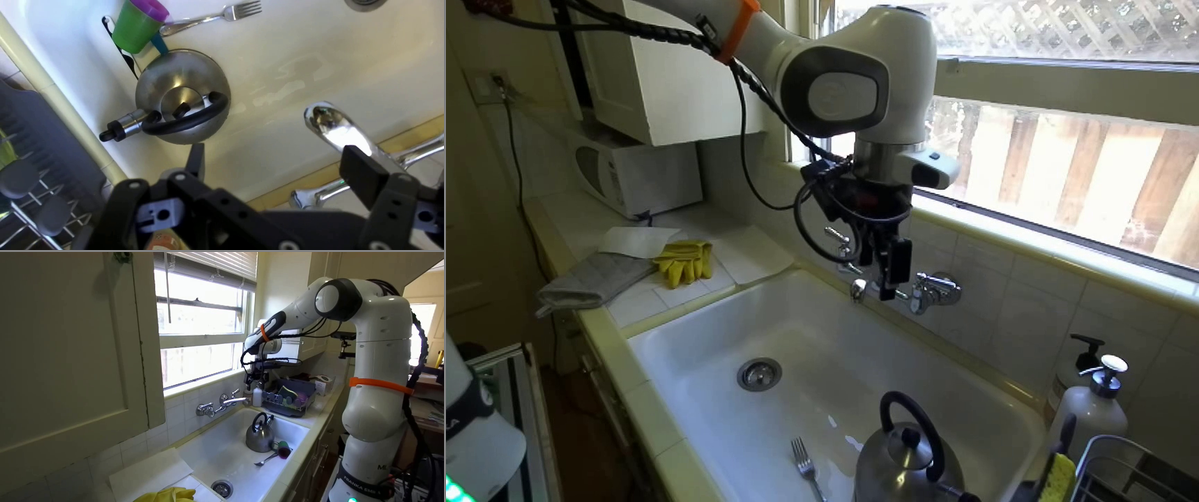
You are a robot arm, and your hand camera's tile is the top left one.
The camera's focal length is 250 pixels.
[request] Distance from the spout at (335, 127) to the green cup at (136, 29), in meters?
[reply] Approx. 0.400 m.
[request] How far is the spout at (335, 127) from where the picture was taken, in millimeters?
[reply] Approx. 209 mm.
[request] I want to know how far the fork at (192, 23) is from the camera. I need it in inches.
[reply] Approx. 20.4 in.
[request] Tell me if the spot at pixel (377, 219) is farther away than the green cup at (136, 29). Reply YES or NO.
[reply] NO.
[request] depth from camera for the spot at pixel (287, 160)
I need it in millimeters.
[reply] Approx. 515 mm.
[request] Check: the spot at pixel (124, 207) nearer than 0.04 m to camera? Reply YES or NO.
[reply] NO.
